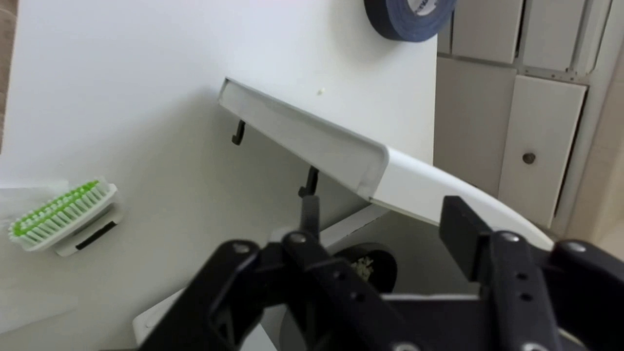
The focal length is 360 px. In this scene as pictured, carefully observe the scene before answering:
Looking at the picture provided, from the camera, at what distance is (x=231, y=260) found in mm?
109

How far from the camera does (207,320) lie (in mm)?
85

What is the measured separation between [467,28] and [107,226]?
3.044 feet

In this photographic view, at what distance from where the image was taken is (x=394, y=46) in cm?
59.5

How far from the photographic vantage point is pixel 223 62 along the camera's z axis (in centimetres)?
45.0

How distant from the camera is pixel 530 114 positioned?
34.25 inches

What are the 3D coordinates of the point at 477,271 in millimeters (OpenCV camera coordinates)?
(60, 35, 133)

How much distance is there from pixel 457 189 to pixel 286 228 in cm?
38.6

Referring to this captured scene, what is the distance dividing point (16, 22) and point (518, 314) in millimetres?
443

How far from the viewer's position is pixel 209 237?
53.8 centimetres

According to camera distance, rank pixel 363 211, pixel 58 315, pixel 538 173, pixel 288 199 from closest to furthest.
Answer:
pixel 58 315
pixel 288 199
pixel 363 211
pixel 538 173

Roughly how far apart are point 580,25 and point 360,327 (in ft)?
3.03

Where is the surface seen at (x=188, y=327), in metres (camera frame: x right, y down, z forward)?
(-0.029, 0.035, 0.083)

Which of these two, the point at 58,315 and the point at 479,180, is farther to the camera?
the point at 479,180

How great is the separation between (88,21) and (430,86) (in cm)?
55.1

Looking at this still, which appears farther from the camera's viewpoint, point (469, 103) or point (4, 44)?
point (469, 103)

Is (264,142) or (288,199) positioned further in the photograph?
(288,199)

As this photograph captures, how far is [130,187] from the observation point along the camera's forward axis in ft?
1.47

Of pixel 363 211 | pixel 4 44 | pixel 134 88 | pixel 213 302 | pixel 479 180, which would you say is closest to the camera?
pixel 213 302

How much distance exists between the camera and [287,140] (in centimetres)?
31.2

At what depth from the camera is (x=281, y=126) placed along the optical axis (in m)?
0.32

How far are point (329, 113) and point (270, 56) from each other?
0.14 m

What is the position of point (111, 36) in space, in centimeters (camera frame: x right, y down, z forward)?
(-21.3, -14.7, 37.5)
